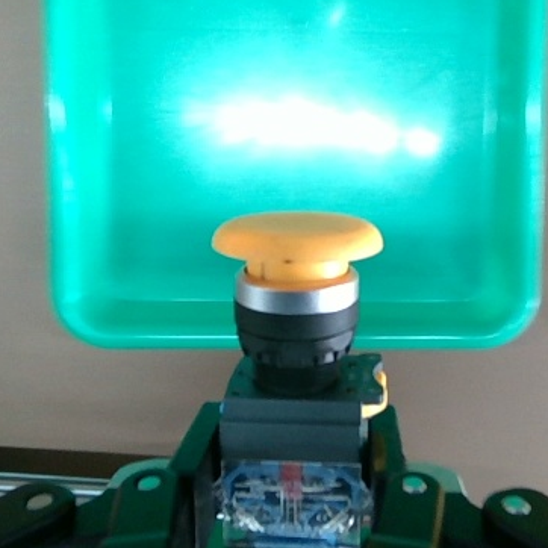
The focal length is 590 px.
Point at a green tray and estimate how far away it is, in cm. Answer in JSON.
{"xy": [280, 34], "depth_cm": 31.5}
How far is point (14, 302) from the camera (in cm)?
32.1
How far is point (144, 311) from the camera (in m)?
0.314
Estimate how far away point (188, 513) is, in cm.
11.9
